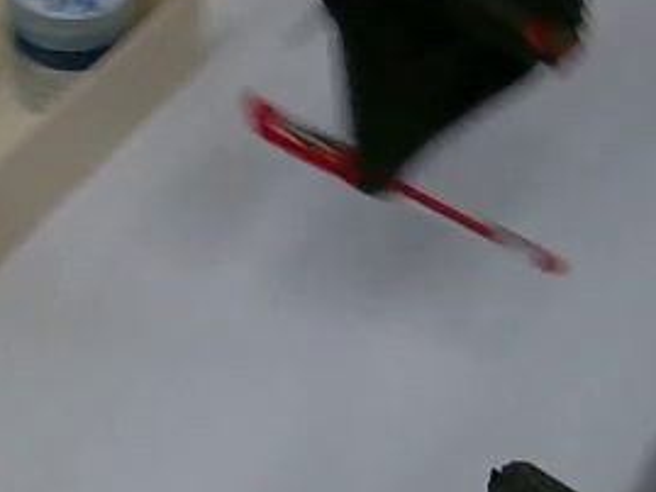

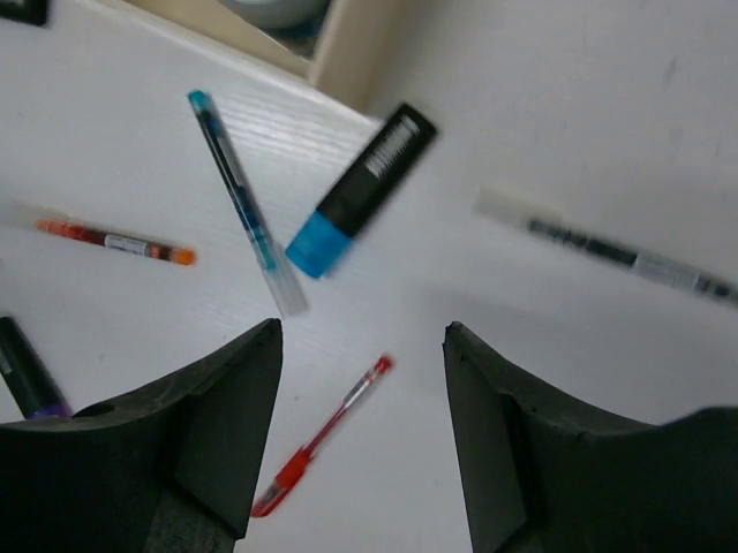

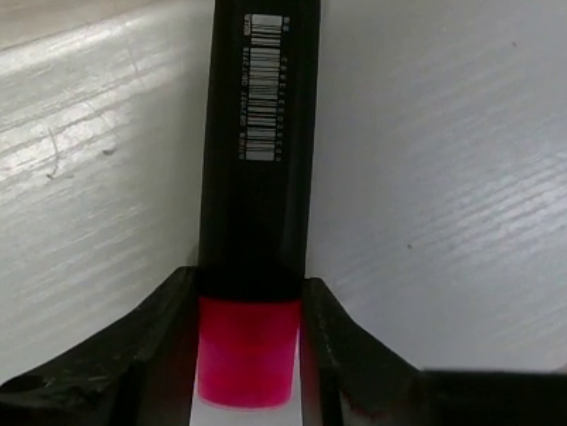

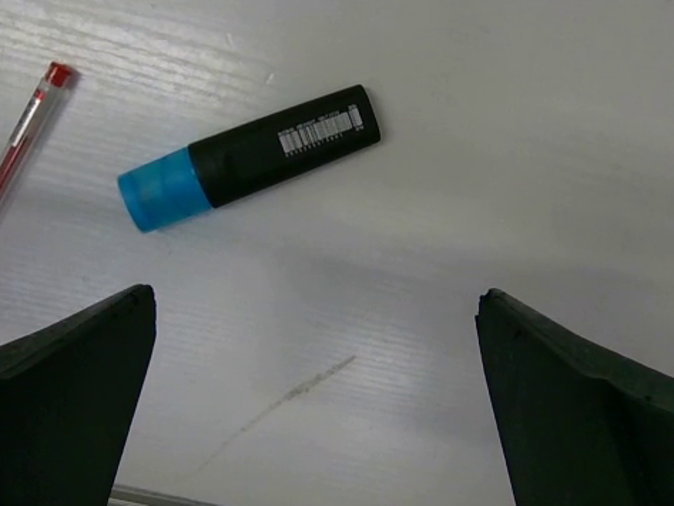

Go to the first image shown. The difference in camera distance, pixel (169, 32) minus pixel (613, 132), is -9.2 centimeters.
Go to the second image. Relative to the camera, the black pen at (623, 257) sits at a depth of 22.2 centimeters.
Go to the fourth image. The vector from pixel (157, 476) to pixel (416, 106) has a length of 20.6 centimeters.
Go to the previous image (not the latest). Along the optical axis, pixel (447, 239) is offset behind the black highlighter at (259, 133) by 2.5 centimeters.
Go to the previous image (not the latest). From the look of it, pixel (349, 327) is 10.3 centimeters from the camera.
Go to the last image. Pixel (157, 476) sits 26.6 centimeters from the camera.
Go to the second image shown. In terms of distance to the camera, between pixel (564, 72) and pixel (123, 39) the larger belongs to pixel (123, 39).
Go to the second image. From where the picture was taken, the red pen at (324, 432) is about 28.1 centimeters away.
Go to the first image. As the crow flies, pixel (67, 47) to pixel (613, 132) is 31.4 centimeters.
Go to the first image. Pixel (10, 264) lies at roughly 46.6 centimeters from the camera.
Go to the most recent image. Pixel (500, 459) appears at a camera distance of 26.0 centimeters.
